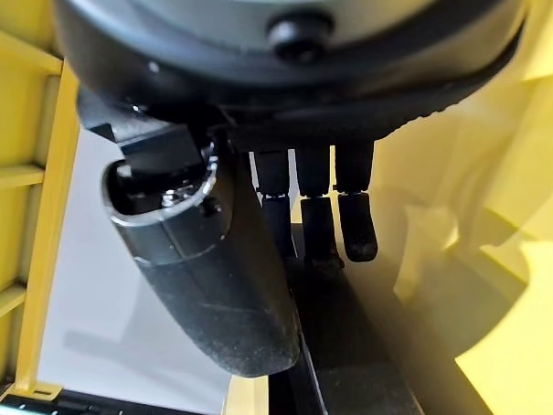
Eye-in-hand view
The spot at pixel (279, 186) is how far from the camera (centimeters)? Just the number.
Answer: 14.2
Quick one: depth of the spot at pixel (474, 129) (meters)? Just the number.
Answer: 0.117
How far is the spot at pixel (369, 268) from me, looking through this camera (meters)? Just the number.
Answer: 0.159
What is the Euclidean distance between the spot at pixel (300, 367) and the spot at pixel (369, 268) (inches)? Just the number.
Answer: 3.3
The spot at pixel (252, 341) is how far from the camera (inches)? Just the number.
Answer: 2.8
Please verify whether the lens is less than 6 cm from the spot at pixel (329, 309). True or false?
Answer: false
